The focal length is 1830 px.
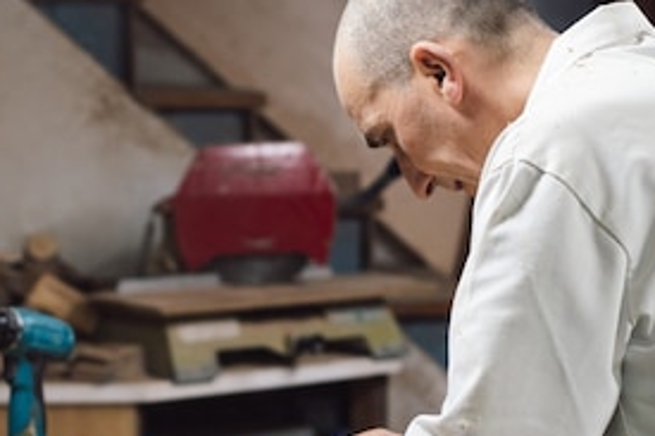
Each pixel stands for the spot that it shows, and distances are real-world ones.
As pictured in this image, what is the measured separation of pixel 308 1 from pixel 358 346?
57.8 inches

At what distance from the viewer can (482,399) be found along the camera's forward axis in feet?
6.28

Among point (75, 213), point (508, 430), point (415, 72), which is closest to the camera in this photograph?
point (508, 430)

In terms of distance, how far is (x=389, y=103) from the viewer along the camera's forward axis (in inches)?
90.4

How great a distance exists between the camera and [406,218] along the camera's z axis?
6300 millimetres

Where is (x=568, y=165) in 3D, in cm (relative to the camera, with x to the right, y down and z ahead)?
(25, -6, 194)

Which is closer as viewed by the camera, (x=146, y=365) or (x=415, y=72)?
(x=415, y=72)

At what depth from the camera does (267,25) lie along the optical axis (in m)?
6.21

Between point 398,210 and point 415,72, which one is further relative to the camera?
point 398,210

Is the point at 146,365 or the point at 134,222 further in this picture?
the point at 134,222

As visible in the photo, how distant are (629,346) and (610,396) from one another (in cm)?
7

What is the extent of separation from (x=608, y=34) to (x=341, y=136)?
415 cm

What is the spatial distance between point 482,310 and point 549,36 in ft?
1.51

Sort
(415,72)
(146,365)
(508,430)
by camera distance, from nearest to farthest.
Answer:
(508,430) → (415,72) → (146,365)

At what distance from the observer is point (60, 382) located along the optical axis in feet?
15.7

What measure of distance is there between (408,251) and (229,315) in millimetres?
1435

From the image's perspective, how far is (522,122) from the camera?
2022 mm

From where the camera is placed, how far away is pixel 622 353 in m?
1.96

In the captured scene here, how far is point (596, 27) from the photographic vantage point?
2.16 metres

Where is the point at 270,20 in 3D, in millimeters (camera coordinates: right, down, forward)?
(-193, -666, 6215)

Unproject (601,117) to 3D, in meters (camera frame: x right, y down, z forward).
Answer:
(0.29, -0.11, 1.98)

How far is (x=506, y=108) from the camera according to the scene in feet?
7.34

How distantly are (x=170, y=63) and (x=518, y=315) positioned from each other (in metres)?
4.40
